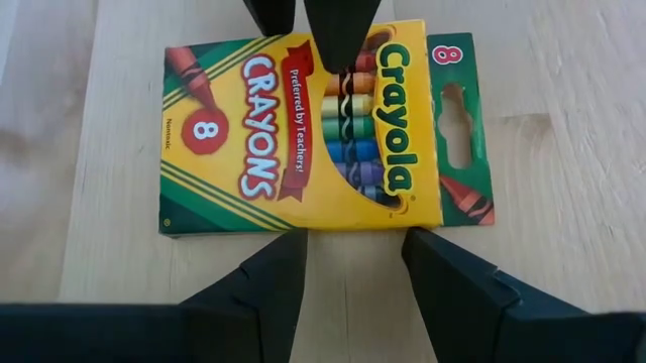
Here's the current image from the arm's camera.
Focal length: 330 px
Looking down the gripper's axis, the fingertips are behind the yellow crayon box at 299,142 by 0.7cm.
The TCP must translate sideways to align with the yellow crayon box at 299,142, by 1.9cm left.
